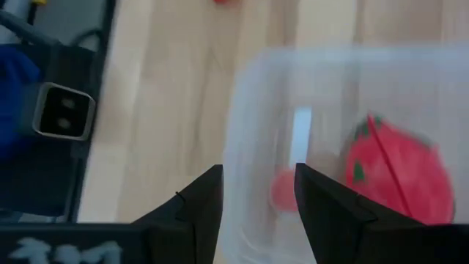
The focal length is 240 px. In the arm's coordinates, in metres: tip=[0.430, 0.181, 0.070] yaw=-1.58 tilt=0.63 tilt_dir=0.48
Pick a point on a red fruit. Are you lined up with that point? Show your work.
Red fruit: pixel (396, 173)
Going straight down, the gripper lands at: (280, 175)
Error right in the picture ~ 0.061 m
Error up in the picture ~ 0.001 m
Picture right, in the arm's axes = (cos(yaw), sin(yaw)) = (cos(-1.58), sin(-1.58)) = (-0.009, -1.000)
Picture up, in the arm's axes = (-sin(yaw), cos(yaw)) = (1.000, -0.009)
Move = error right * picture right + error up * picture up = 0.061 * (-0.009, -1.000) + 0.001 * (1.000, -0.009) = (0.000, -0.061) m
Goal = tip + move = (0.430, 0.181) + (0.000, -0.061) = (0.430, 0.120) m
Length of the move = sqrt(0.000**2 + (-0.061)**2) = 0.061 m
Lined up (within 0.02 m)? 0.061 >= 0.02, so no
